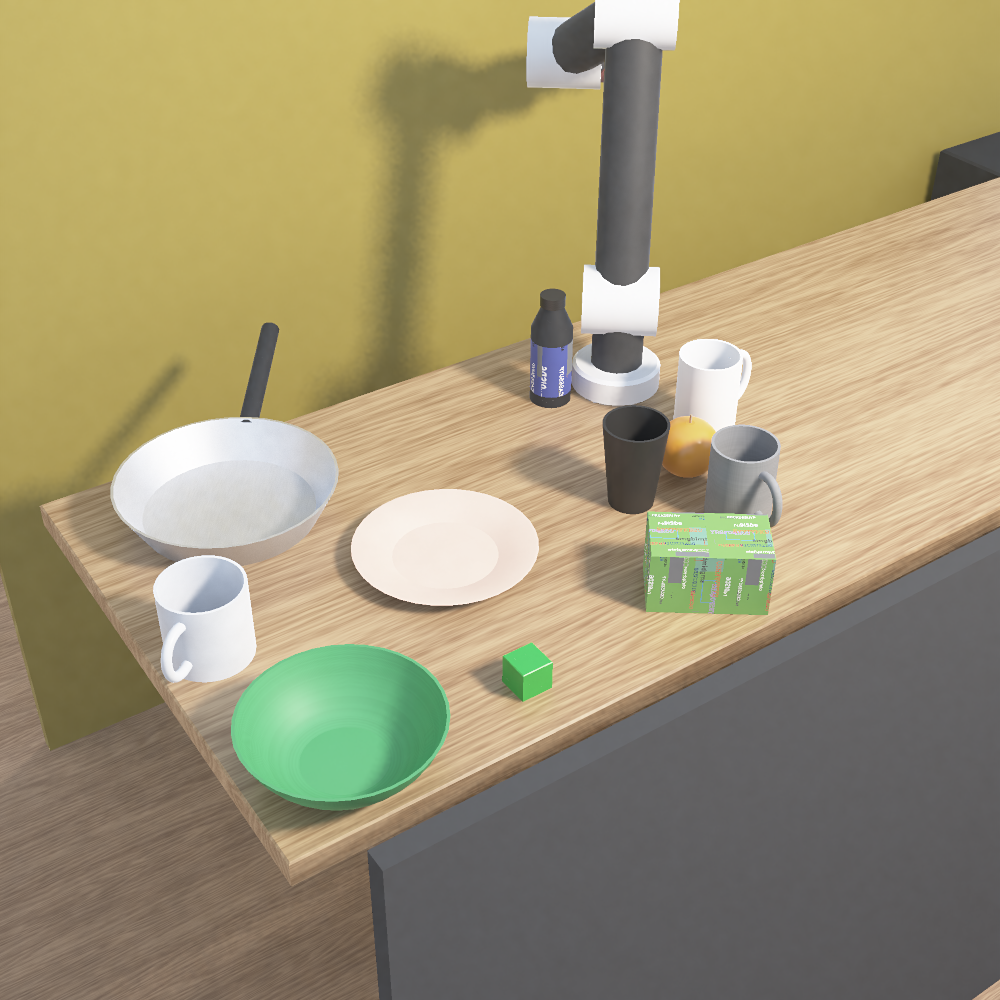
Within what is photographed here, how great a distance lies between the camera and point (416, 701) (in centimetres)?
125.4

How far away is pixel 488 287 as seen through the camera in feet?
6.91

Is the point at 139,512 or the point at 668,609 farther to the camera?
the point at 139,512

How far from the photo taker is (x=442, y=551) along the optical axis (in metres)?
1.47

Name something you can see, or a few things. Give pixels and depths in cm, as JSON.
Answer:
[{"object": "cube", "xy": [527, 671], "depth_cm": 128.1}, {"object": "mug", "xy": [208, 633], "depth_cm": 128.2}]

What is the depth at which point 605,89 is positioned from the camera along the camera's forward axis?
1560 millimetres

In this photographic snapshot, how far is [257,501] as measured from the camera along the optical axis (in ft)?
5.04

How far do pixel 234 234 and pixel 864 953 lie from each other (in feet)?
3.74

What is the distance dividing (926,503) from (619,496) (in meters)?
0.34

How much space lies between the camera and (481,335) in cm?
214.6

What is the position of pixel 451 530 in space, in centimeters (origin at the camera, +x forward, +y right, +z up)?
(149.7, -5.1, -3.2)

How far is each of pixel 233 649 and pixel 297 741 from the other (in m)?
0.12

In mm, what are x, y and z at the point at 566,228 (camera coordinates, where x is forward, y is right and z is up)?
(2135, 101, 411)

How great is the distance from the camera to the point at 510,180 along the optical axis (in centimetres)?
202.7

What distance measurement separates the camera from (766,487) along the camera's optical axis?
1.47 meters

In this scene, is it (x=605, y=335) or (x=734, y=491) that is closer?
(x=734, y=491)

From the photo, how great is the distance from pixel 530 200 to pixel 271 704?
1.06 metres

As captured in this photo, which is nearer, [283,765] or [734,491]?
[283,765]
